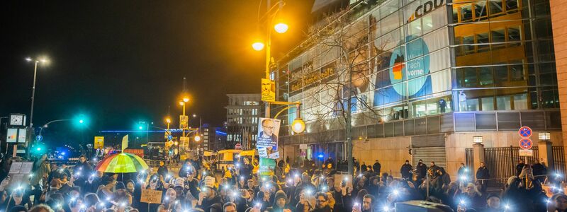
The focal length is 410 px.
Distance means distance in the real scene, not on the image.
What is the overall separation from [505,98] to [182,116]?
940 inches

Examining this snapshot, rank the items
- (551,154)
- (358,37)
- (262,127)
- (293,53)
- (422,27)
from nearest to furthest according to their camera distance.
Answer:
(262,127) → (551,154) → (422,27) → (358,37) → (293,53)

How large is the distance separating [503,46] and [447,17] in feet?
14.4

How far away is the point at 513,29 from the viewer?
2631 cm

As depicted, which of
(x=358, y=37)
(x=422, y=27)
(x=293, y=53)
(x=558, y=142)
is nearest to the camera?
(x=558, y=142)

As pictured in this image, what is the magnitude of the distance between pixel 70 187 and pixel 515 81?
25649 millimetres

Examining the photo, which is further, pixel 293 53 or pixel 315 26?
pixel 293 53

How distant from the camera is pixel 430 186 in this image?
37.3ft

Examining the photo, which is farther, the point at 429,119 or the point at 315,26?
the point at 315,26

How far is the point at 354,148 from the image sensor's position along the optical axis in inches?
1342

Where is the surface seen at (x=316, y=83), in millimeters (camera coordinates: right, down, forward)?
(1798, -1257, 22219)

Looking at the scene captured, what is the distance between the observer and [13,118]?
25766 mm

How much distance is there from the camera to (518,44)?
26.0 m

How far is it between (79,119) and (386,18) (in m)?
31.9

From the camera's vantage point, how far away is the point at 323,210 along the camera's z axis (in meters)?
7.76

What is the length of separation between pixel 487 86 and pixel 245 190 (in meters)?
22.8

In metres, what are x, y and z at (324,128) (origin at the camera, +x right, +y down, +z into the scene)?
(3.92, 2.11, 38.53)

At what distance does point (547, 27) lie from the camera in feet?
82.0

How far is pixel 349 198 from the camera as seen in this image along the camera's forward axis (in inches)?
404

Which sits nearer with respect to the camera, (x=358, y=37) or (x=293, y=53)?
(x=358, y=37)

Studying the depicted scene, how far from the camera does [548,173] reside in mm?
18375

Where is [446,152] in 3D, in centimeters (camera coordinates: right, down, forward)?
(986, 286, 2470)

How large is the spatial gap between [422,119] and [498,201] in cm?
1924
